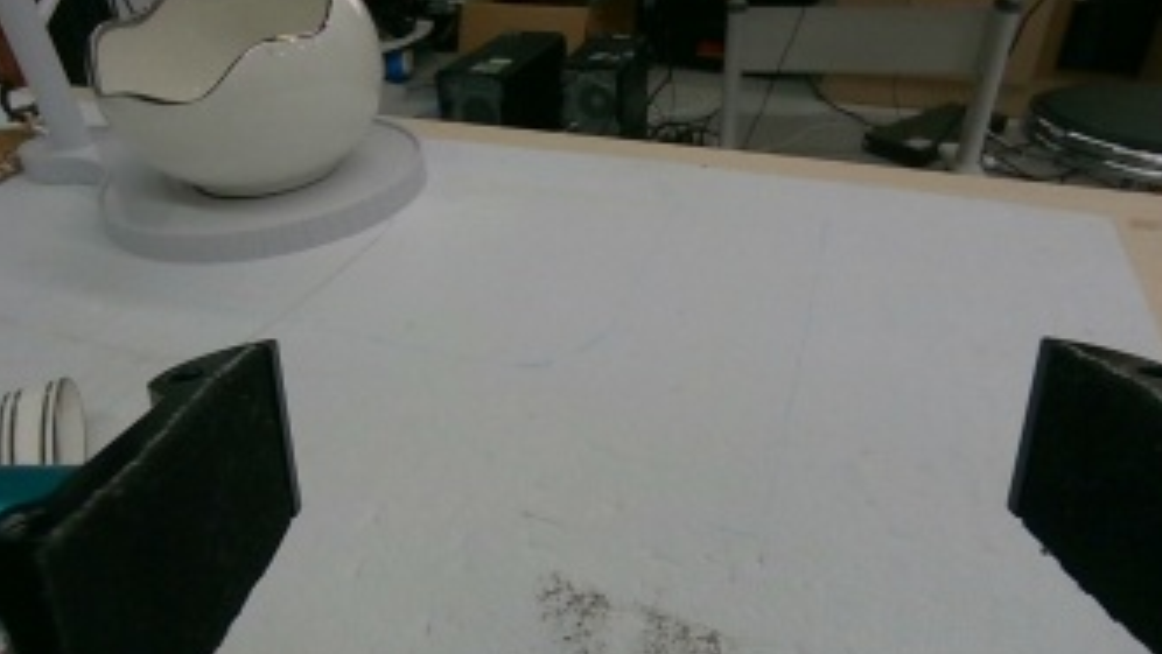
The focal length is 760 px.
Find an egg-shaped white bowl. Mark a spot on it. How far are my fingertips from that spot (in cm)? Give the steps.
Where the fingertips would meet: at (630, 382), depth ≈ 11.2 cm
Egg-shaped white bowl: at (239, 75), depth ≈ 32.1 cm
Ahead = object depth − fingertip depth = 32.1 − 11.2 = 20.9 cm
Right of the fingertips ≈ -14.9 cm
Down from the fingertips ≈ -11.8 cm
Straight-line distance = √(ahead² + right² + down²) = √(20.9² + (-14.9)² + (-11.8)²) = 28.2 cm
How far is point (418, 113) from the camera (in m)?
2.50
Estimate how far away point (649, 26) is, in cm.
283.9
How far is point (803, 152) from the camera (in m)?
2.14
